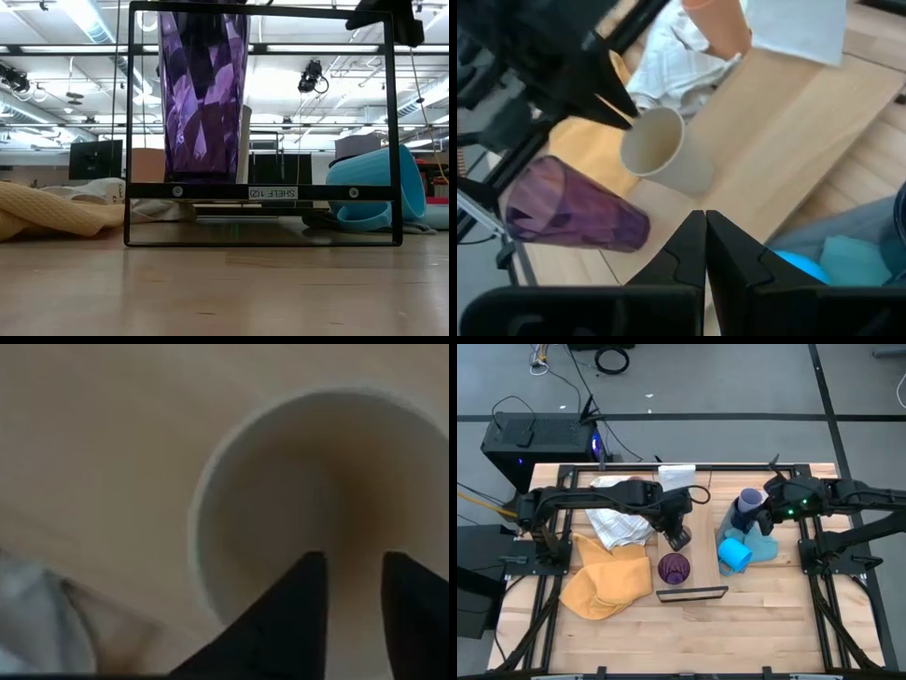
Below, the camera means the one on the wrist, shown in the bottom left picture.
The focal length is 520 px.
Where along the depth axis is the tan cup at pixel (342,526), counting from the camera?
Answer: 7.8 in
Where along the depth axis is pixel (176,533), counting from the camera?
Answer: 9.5 in
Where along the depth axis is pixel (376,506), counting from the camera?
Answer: 7.1 in
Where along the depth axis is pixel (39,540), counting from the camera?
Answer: 9.4 in
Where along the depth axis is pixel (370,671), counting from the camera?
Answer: 5.3 in
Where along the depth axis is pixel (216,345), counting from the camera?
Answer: 9.3 in
